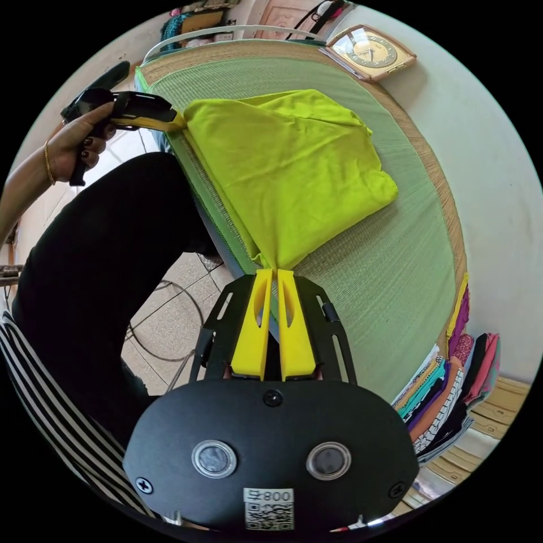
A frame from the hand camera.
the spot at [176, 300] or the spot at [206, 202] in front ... spot at [206, 202]
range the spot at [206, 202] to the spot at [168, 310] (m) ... 0.843
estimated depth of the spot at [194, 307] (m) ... 0.843
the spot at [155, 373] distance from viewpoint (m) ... 0.805
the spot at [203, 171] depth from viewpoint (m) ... 0.228
